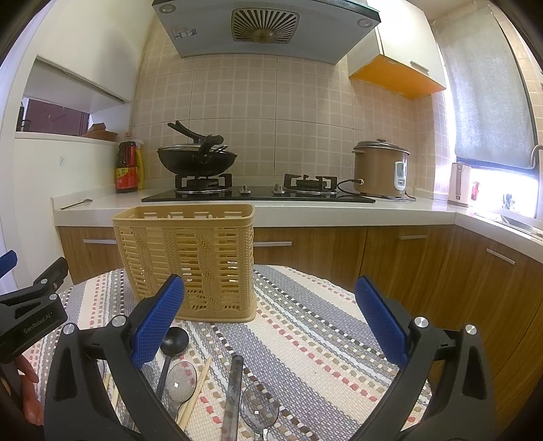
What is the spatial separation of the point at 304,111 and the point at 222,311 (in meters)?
1.05

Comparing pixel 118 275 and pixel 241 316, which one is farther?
pixel 118 275

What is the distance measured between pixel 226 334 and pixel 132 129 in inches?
45.23

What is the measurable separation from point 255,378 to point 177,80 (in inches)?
48.87

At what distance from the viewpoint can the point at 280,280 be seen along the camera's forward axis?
0.36 metres

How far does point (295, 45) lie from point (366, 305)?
119.0 cm

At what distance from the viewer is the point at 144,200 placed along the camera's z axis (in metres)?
0.53

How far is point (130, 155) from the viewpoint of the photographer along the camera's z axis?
0.77m

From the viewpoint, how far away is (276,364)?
0.18m

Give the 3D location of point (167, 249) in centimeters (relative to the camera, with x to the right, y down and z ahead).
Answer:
(-11.8, 3.3, 21.6)

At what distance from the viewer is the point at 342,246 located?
550 millimetres

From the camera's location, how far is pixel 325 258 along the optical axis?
1.814 ft

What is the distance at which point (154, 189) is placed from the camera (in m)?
0.95

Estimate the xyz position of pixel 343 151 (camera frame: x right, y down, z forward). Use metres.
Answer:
(0.407, -0.382, 1.067)

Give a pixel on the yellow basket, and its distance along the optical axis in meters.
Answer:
[190,261], 0.222 meters

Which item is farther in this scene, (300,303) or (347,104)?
(347,104)

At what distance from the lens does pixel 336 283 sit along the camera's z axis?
0.58 metres

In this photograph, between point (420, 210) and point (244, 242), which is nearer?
point (244, 242)
